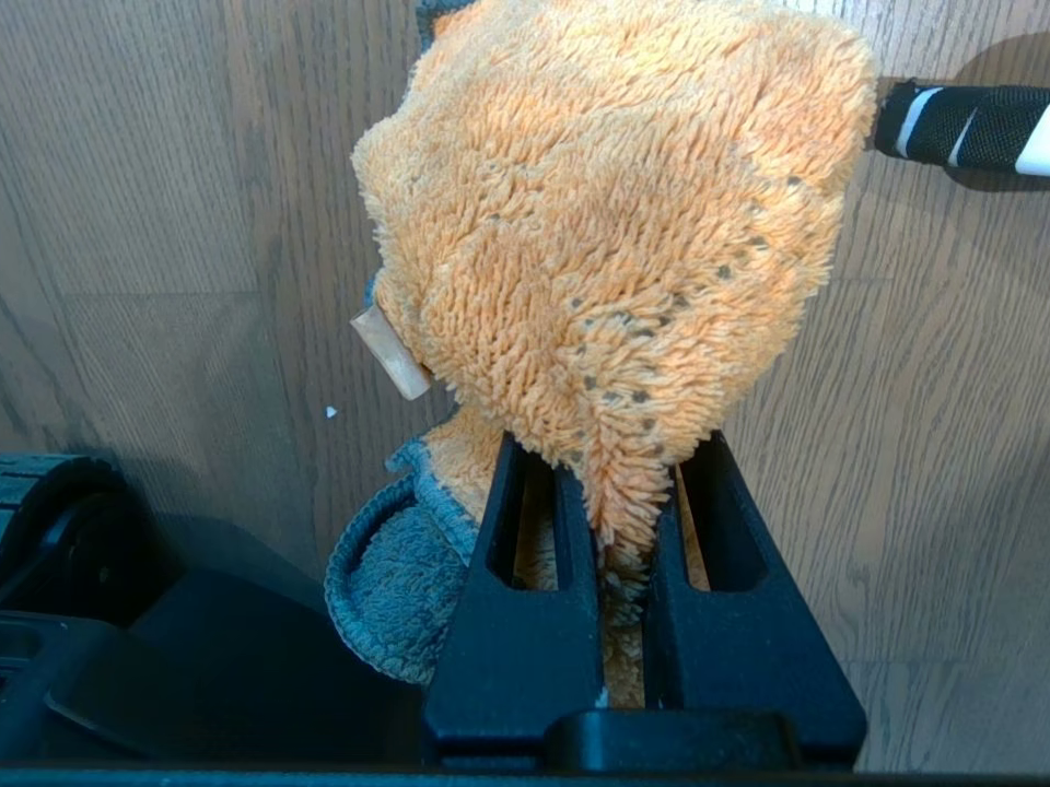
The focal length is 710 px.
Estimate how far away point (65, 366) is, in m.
0.451
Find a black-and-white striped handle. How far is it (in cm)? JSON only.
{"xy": [949, 127], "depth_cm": 29.9}
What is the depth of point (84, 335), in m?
0.440
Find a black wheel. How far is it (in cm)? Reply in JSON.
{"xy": [6, 501], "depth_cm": 39.1}
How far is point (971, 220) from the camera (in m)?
0.394
